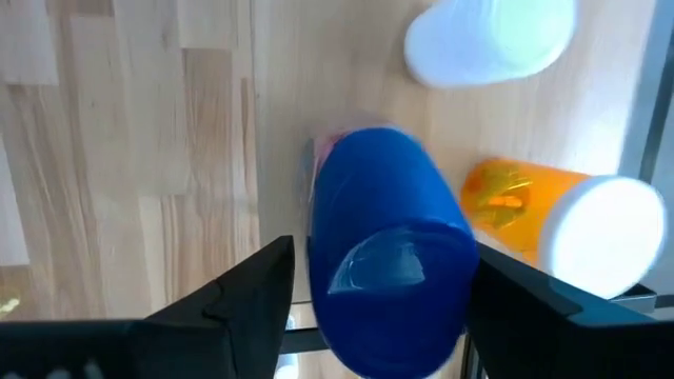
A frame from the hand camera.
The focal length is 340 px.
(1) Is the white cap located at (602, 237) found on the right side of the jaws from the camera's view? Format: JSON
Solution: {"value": true}
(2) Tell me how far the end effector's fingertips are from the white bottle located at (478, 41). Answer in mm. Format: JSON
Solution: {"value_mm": 70}
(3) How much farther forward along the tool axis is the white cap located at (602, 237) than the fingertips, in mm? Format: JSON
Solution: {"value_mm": 6}
